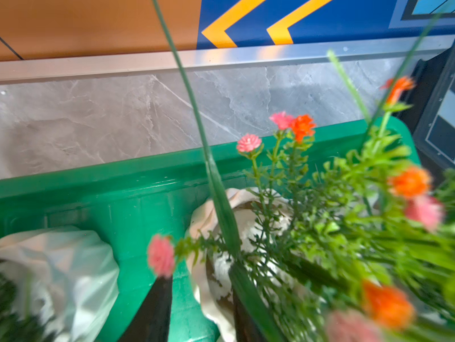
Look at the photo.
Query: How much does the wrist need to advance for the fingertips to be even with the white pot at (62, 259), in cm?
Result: 1.7 cm
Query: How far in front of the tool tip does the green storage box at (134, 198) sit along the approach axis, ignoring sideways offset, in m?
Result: 0.090 m
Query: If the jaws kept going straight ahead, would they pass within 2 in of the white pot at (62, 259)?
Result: no
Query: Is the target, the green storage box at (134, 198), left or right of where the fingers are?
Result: left
